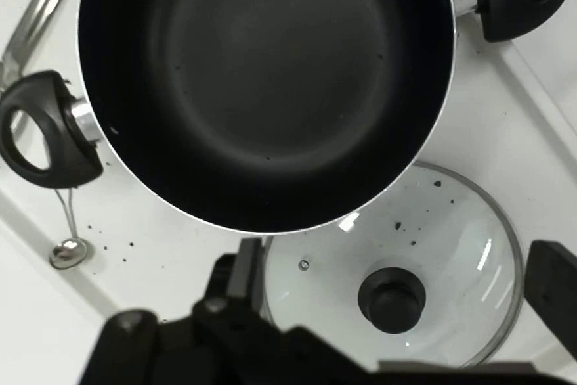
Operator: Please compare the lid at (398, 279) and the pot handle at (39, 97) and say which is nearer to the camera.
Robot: The pot handle.
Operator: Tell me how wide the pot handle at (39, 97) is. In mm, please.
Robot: About 57 millimetres.
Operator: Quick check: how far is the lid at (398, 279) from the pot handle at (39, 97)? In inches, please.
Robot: About 13.0 inches.
